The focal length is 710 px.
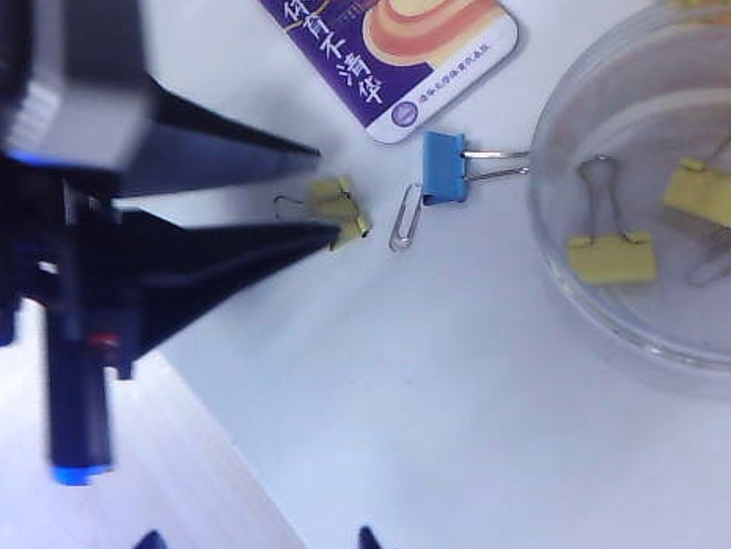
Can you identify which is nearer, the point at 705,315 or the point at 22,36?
the point at 22,36

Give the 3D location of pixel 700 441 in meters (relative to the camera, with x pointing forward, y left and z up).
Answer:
(0.222, -0.100, -0.050)

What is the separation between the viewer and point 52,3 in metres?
0.127

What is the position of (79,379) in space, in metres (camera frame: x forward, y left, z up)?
(0.191, 0.077, -0.028)

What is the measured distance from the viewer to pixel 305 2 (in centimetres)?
30.2

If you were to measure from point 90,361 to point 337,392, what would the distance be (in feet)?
0.310

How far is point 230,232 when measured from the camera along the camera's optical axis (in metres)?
0.221

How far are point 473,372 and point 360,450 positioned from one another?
0.158 ft

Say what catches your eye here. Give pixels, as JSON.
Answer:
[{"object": "round transparent plastic box", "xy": [560, 184]}]

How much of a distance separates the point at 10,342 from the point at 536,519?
169 mm

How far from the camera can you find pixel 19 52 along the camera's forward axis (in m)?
0.125

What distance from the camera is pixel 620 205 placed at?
245 mm

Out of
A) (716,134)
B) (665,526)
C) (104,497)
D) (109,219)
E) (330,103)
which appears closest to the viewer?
(109,219)

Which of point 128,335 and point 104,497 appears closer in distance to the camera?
point 128,335

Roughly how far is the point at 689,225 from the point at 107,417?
18.8 centimetres

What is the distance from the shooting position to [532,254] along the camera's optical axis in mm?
252

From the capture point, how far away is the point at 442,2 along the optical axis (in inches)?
11.15

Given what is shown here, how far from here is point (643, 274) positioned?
8.91 inches
